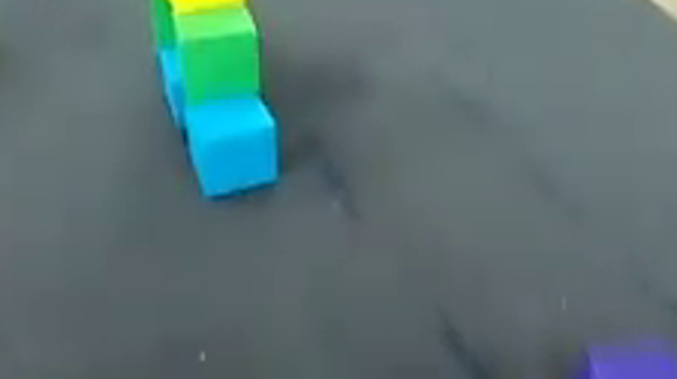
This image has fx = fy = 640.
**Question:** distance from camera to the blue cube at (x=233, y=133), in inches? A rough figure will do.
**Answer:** about 9 in

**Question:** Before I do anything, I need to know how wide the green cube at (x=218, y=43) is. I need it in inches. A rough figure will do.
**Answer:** about 1 in

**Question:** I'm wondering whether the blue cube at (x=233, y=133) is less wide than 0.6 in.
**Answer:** no

